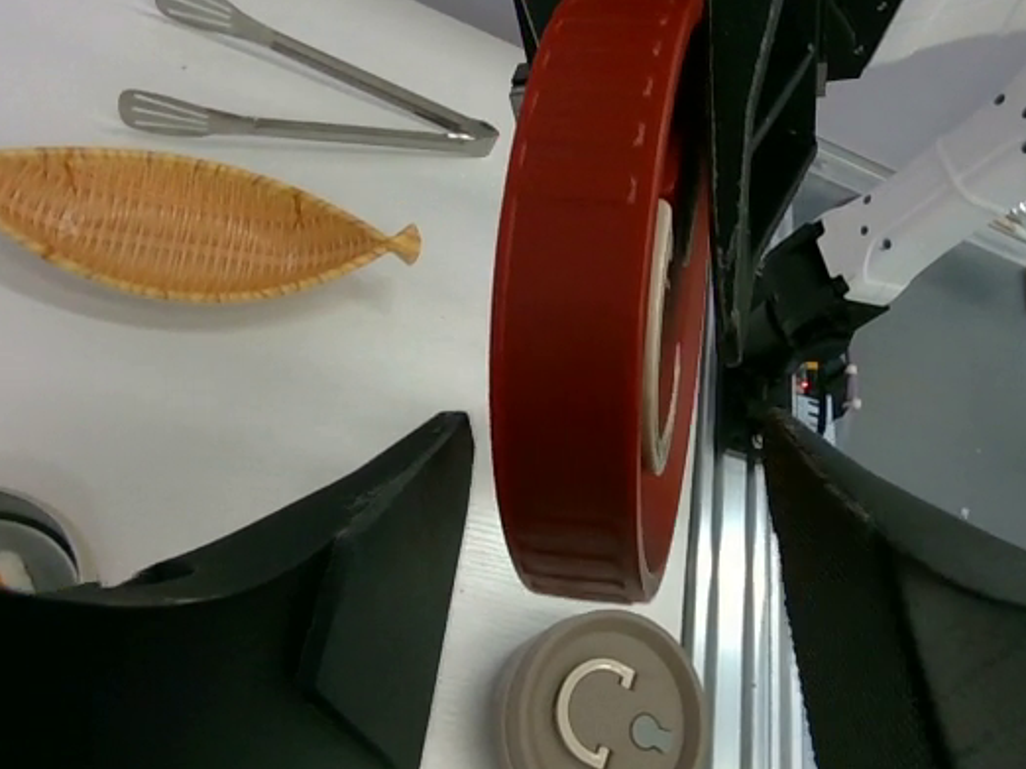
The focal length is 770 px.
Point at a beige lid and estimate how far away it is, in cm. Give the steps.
Position in the image: (606, 724)
Edges: (504, 706), (704, 706)
Apparent size = 704 - 504 = 200 px
Physical size ≈ 11.7 cm
Depth = focal length × physical size / apparent size = 770 × 11.7 / 200 = 45.0 cm
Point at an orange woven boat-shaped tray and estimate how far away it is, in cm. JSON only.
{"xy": [148, 223], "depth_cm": 49.5}
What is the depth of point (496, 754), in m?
0.442
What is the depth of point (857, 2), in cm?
27.2
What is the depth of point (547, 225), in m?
0.103
